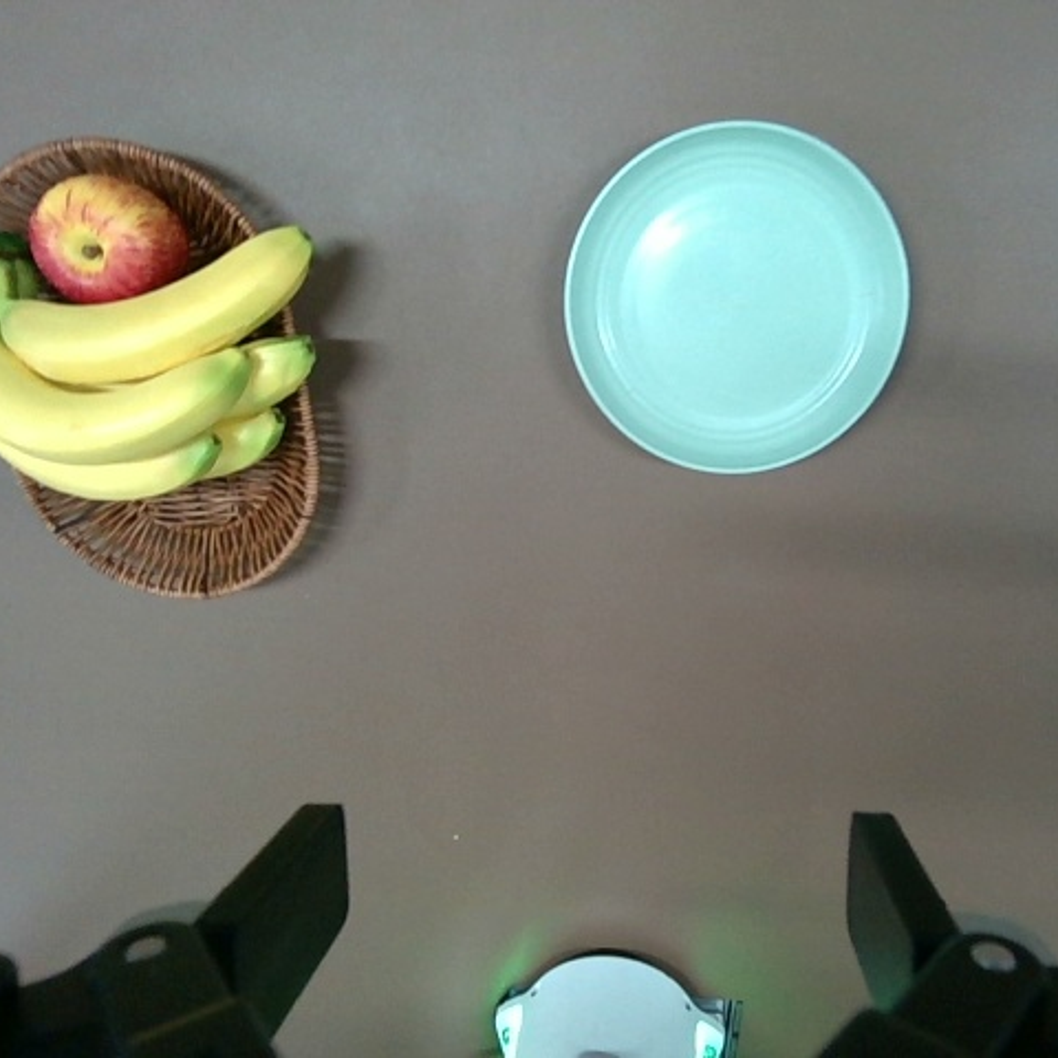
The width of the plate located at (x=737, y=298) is eight inches.
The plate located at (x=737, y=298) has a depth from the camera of twenty inches.
